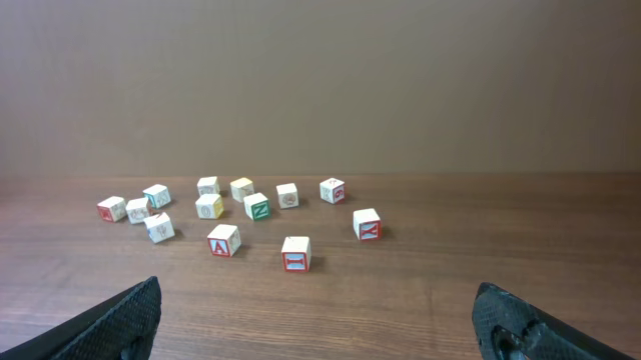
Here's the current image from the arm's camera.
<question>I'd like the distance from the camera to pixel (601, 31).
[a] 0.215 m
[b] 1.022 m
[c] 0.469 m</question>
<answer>c</answer>
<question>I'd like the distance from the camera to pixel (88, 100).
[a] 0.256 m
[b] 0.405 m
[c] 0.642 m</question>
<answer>c</answer>
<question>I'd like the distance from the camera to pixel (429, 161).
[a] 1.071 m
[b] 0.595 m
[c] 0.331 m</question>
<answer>b</answer>
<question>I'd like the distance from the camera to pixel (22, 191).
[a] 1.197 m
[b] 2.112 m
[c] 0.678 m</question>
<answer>c</answer>
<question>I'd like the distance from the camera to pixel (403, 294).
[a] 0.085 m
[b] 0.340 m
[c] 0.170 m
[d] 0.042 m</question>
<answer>b</answer>
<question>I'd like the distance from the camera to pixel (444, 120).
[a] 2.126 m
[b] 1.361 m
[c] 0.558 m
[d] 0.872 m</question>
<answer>c</answer>
